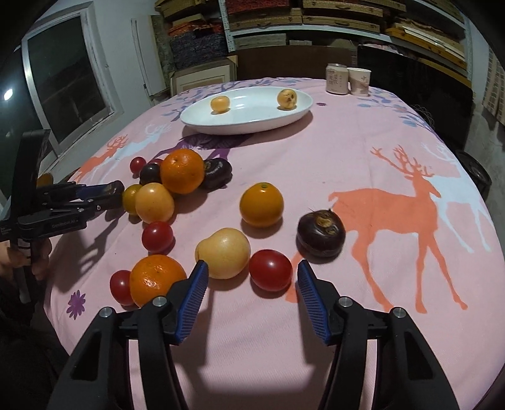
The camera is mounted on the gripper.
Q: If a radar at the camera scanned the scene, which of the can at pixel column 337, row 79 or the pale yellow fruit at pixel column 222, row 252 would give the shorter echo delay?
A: the pale yellow fruit
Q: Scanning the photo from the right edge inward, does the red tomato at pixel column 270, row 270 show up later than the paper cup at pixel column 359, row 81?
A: yes
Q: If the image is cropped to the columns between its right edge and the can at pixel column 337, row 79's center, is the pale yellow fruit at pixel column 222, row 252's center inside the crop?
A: no
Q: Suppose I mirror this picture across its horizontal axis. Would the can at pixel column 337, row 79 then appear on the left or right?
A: right
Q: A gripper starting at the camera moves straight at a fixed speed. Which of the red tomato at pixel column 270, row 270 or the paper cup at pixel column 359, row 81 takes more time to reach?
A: the paper cup
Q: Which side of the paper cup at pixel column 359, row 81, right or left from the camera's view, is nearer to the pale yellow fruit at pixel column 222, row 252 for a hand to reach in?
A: left
